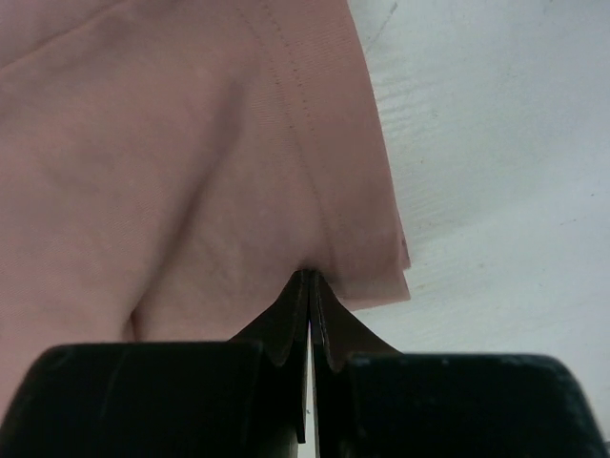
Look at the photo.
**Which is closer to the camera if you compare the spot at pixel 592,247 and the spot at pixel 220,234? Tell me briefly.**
The closer one is the spot at pixel 220,234.

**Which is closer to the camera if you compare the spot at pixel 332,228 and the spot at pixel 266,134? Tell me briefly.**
The closer one is the spot at pixel 266,134.

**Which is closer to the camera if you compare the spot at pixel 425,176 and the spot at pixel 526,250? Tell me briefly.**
The closer one is the spot at pixel 425,176.

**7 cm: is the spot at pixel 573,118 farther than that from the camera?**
yes

